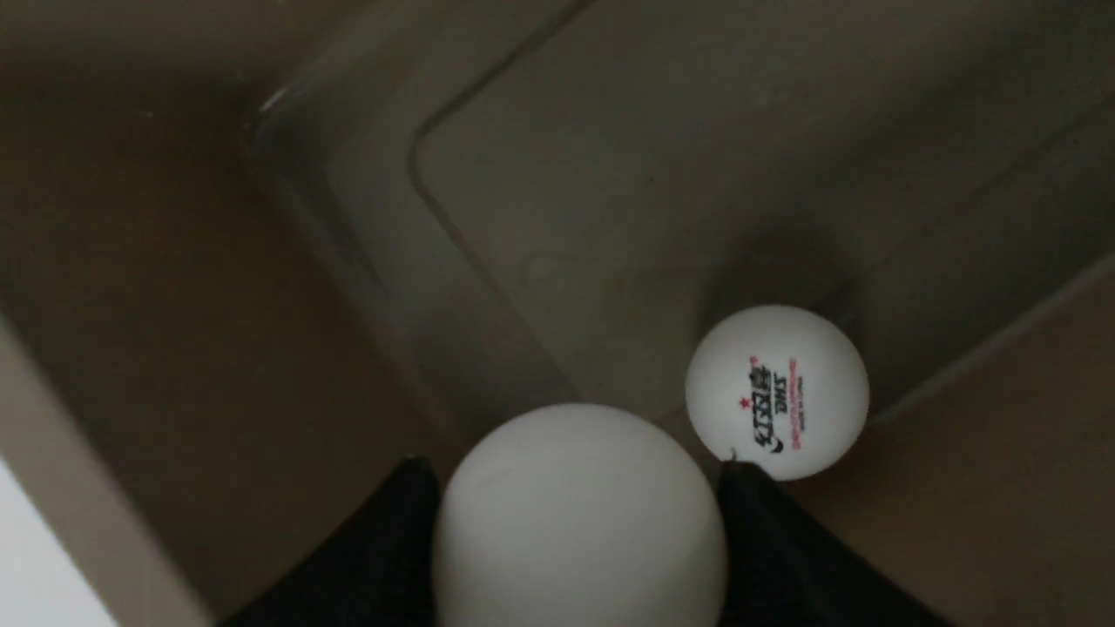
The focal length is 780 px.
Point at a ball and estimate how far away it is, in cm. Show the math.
Position in the image: (578, 536)
Endpoints: (439, 515), (719, 515)
Apparent size = 719 - 439 = 280 px
Physical size ≈ 3.7 cm
Distance from the camera = focal length · physical size / apparent size = 780 · 3.7 / 280 = 10.3 cm
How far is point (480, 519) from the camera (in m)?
0.10
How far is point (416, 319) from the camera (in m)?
0.22
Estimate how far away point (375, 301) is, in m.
0.22
